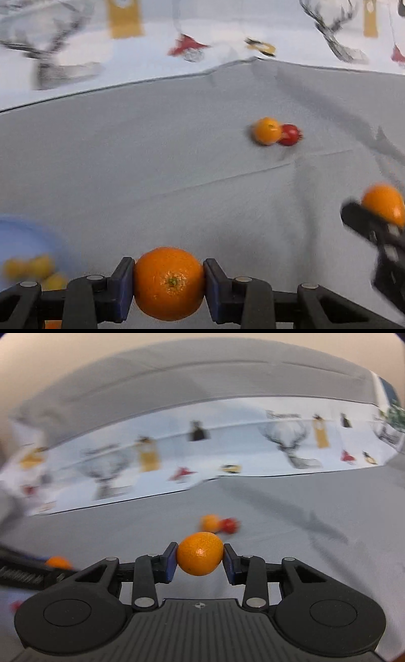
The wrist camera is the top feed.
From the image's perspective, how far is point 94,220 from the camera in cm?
30.6

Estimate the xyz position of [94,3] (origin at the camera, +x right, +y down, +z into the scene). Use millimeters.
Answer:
(-179, -286, 455)

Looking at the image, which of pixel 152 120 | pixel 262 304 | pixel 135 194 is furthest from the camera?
pixel 152 120

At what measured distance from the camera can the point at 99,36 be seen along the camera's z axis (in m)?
0.49

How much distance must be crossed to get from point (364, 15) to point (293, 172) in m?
0.54

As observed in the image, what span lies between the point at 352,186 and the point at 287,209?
0.379 feet

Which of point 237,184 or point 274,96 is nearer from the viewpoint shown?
point 237,184

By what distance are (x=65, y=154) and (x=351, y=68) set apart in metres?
0.59

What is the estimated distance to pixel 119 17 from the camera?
48.7 cm

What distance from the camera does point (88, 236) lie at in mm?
294

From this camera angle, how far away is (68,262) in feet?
0.82

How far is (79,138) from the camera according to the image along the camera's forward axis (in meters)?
0.37

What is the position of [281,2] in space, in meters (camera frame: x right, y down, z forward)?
(0.171, -0.339, 0.554)

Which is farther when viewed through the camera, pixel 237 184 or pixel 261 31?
pixel 261 31

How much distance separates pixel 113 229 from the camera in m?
0.30

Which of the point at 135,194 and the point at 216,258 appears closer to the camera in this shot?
the point at 216,258

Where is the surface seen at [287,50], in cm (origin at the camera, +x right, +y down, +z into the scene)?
(16.9, -22.2, 54.9)

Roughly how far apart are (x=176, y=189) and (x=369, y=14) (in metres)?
0.68

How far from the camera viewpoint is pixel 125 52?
48.9 centimetres

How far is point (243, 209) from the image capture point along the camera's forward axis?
34.0cm

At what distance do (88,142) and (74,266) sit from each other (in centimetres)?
17.4

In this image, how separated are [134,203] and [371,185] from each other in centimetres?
32.4

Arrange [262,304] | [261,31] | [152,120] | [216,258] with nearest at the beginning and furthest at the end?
[262,304], [216,258], [152,120], [261,31]
